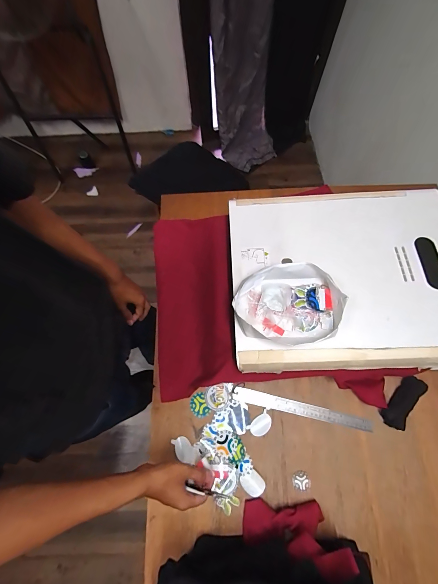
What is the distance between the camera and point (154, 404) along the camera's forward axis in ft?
2.106

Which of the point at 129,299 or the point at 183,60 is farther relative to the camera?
the point at 183,60

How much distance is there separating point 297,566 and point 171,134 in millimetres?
2408

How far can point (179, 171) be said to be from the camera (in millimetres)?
1316

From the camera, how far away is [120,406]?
593mm

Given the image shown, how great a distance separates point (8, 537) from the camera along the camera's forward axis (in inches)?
12.84

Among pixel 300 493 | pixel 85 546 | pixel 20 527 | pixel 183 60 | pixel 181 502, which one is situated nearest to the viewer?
pixel 20 527

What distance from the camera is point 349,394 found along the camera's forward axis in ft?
2.092

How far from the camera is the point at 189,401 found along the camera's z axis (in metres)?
0.642

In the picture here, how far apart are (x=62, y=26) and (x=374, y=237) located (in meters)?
1.524

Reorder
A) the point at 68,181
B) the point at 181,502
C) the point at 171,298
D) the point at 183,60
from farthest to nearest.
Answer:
the point at 68,181, the point at 183,60, the point at 171,298, the point at 181,502

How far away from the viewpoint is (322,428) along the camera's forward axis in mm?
610

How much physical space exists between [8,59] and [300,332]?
7.024 ft

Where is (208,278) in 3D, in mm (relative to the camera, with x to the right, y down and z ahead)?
(-27, -37, 699)

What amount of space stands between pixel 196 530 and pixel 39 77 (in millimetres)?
2290

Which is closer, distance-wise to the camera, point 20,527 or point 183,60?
point 20,527

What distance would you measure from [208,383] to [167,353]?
156 millimetres

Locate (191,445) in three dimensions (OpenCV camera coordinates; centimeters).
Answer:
(-6.3, 34.8, 60.6)

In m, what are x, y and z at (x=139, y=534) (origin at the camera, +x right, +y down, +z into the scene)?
(-0.349, 1.069, 1.182)

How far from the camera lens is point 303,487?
1.876 feet

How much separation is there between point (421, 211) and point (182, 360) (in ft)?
2.230

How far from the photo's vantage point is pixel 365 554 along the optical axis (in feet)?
1.729

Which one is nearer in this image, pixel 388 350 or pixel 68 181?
pixel 388 350
